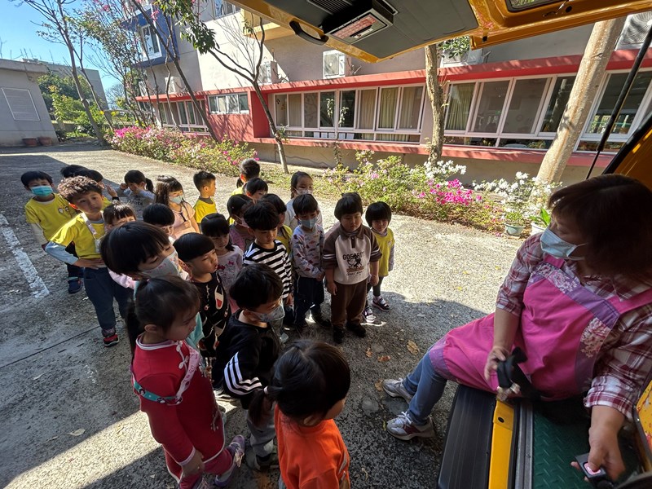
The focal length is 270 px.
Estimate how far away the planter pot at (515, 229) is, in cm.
505.5
